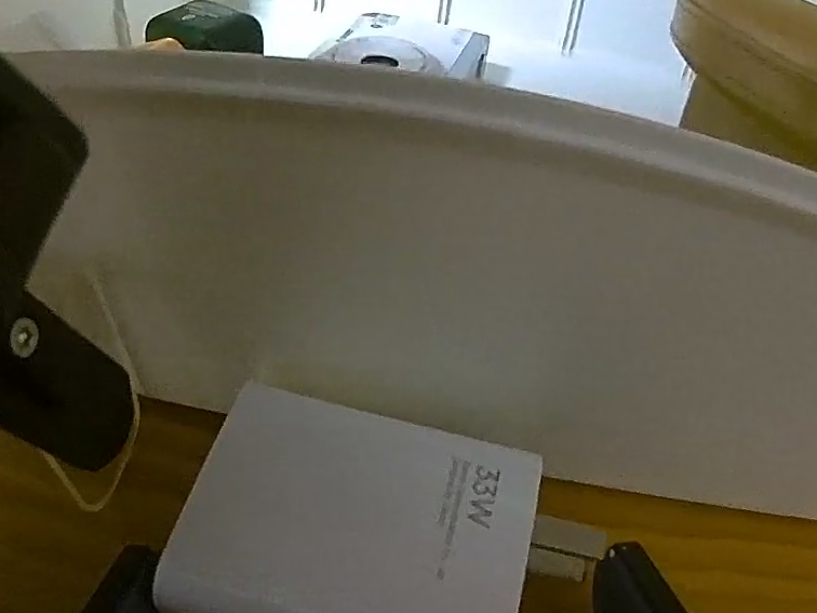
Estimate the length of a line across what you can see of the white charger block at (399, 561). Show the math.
Actual span ≈ 5.4 cm
Endpoints: (185, 507), (520, 592)
Apparent span = sqrt((520 - 185)^2 + (592 - 507)^2) = 346 px
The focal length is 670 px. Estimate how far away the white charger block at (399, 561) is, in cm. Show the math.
Distance from the camera = focal length * actual span / apparent span = 670 * 5.4 / 346 = 10.5 cm
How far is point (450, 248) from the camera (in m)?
0.09
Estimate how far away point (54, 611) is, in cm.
11.2
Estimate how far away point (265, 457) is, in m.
0.11
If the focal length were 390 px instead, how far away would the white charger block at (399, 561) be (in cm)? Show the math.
Distance from the camera = focal length * actual span / apparent span = 390 * 5.4 / 346 = 6.1 cm
